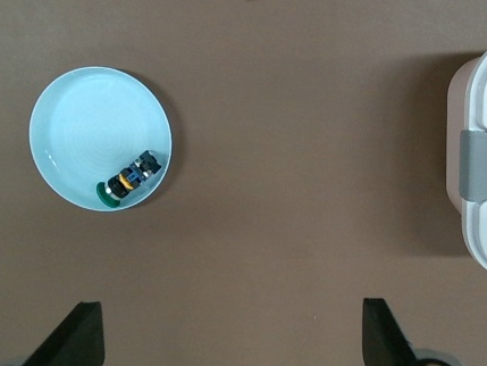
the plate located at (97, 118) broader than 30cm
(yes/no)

no

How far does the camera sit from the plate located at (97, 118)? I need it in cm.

56.5cm

